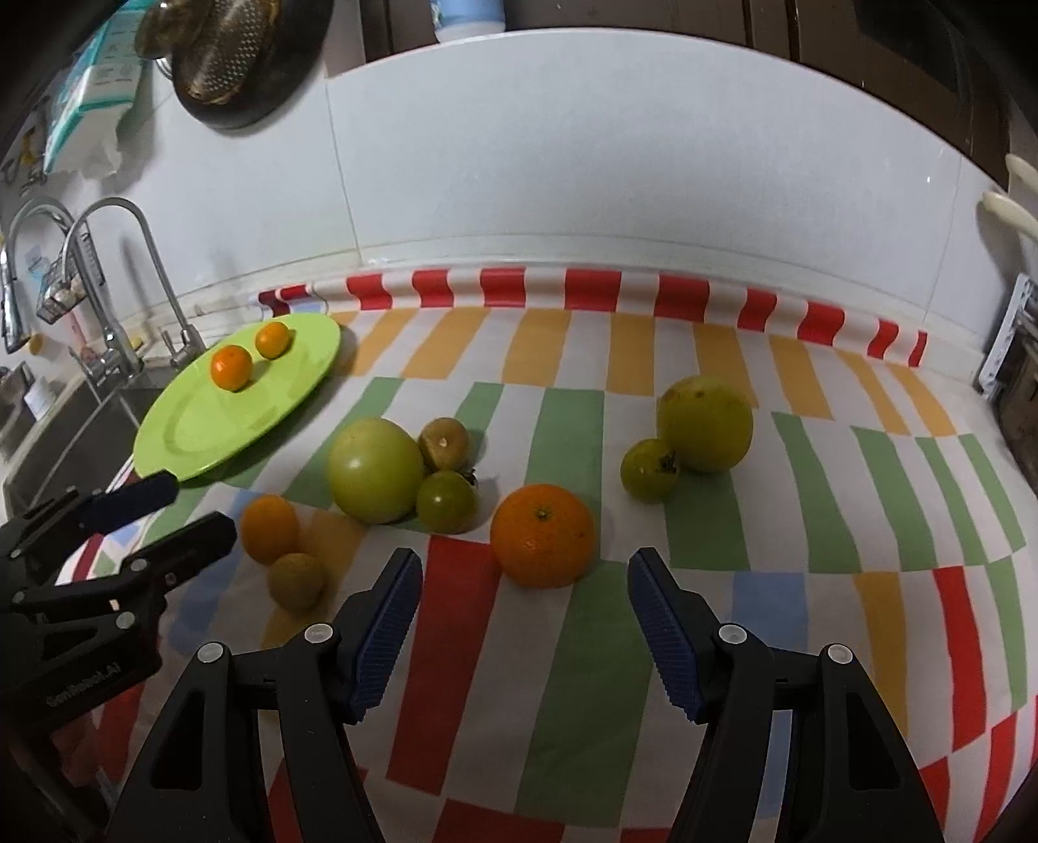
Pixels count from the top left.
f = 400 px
Turn the photo upside down with a half-turn. Is the yellow-green fruit seen at 704,423 then to the right or left of the bigger orange seen at 542,535?
Answer:
left
Taking horizontal pixel position as a number rising toward the right, does the small orange seen at 270,529 score lower than the yellow-green fruit seen at 704,423?
Answer:
yes
After swapping the positions of the bigger orange seen at 542,535 and the small yellowish fruit seen at 297,579 in an editor, which side of the small yellowish fruit seen at 297,579 is the bigger orange seen at 542,535 on, right or left?
Answer:
left
